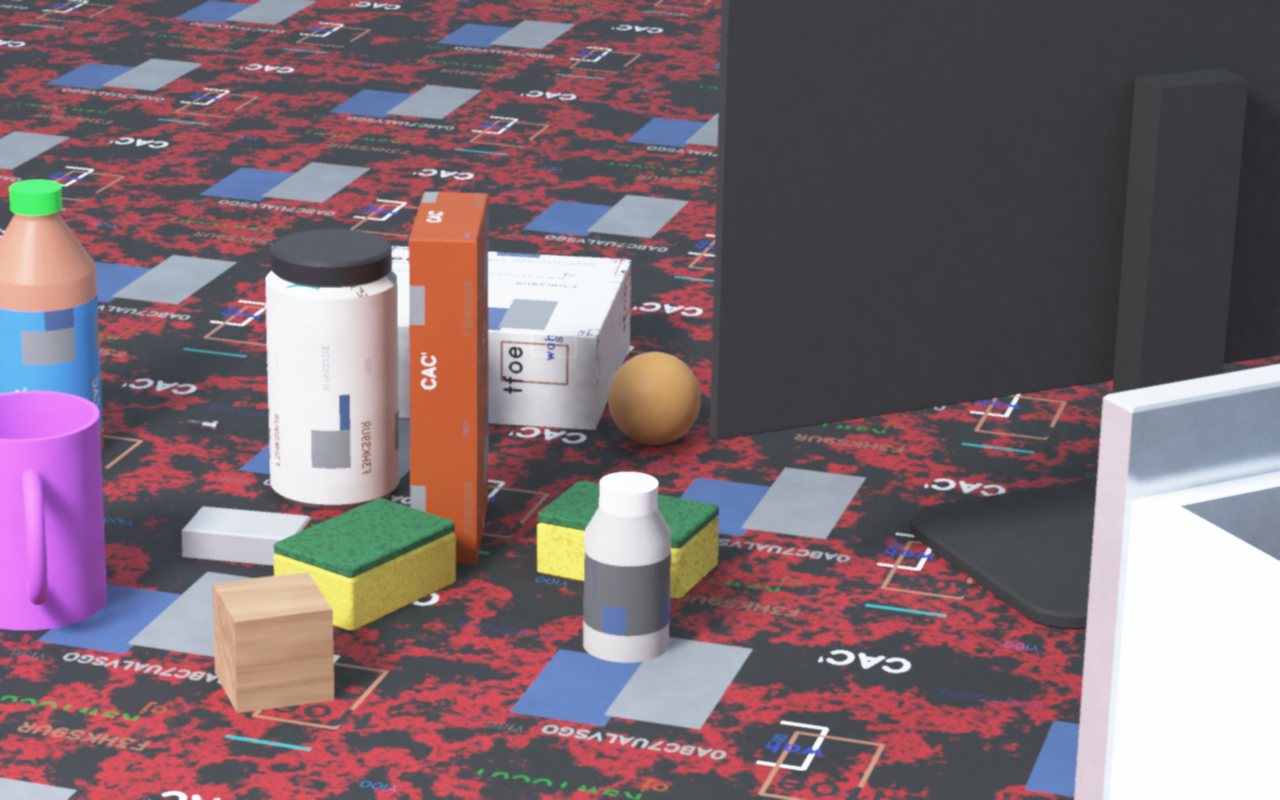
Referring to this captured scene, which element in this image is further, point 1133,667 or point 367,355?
point 367,355

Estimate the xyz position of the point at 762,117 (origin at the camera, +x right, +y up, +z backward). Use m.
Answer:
(0.062, 0.143, -1.623)

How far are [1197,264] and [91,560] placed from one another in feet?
2.02

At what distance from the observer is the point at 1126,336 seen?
1.75m

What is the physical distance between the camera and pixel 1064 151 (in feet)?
5.61

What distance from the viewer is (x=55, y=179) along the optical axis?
2487 mm

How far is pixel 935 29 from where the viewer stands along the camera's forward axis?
165.0 cm

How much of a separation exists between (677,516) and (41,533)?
0.35 m

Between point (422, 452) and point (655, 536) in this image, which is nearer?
point (655, 536)

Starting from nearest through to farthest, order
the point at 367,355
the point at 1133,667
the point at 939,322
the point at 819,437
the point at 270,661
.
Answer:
the point at 1133,667 < the point at 270,661 < the point at 939,322 < the point at 367,355 < the point at 819,437

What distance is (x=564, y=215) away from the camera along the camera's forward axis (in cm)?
242.1

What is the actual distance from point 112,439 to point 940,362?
542mm

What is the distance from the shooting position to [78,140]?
2594mm

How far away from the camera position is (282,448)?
1850mm

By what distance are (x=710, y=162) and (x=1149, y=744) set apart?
1.79 m

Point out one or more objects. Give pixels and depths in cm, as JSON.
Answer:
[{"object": "bottle", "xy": [47, 301], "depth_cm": 187.8}, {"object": "box", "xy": [450, 363], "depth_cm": 174.4}]

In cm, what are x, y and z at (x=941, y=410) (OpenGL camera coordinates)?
(19.1, -0.7, -203.4)

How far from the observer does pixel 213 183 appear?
2485 mm
